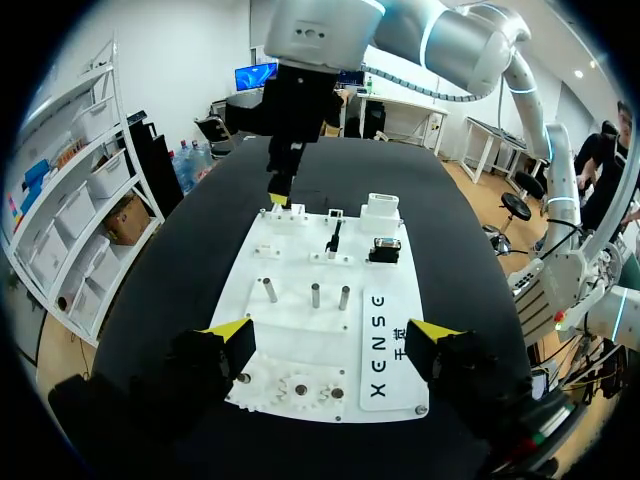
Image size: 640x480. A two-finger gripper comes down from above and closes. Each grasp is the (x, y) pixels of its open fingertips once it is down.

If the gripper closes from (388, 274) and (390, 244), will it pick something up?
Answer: Yes

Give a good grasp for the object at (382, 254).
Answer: [[364, 255], [402, 261]]

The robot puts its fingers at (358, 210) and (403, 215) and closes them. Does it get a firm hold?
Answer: Yes

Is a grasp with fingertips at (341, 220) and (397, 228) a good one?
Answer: No

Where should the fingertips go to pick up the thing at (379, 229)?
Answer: [[355, 211], [407, 219]]

